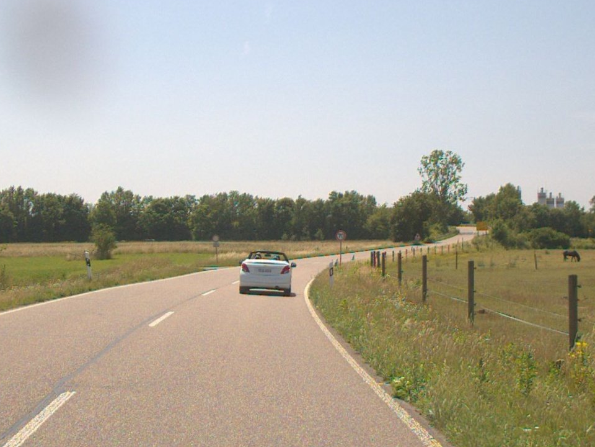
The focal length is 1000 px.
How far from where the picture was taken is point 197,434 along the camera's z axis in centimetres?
790

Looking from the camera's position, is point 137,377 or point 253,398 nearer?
point 253,398

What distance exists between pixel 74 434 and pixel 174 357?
5.41m

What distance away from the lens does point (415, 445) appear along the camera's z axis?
25.4 ft

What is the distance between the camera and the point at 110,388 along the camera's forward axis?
10.2 meters

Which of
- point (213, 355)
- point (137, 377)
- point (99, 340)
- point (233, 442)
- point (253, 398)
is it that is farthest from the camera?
point (99, 340)

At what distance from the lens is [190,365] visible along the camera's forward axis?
1229 cm

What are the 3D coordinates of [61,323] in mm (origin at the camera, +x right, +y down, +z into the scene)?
(-4281, 1730, 17876)

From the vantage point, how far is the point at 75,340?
15.0 meters

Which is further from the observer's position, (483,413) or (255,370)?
(255,370)

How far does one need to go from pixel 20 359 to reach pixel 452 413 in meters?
6.36

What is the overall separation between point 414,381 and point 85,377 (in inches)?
143

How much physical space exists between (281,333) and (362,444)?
9.79m

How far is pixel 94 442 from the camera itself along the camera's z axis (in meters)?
7.47

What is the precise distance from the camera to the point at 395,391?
34.4ft

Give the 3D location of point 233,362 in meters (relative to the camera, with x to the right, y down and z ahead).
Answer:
(-0.83, 1.70, 12.79)

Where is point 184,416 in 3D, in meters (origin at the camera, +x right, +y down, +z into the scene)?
(-0.99, 1.61, 8.69)

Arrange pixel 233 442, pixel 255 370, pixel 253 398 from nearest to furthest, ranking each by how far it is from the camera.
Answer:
pixel 233 442
pixel 253 398
pixel 255 370

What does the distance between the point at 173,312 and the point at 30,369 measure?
10.1m

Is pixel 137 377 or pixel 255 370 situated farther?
pixel 255 370

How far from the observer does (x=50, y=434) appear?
303 inches

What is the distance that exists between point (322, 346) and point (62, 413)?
22.9ft

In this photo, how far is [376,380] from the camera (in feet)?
37.5
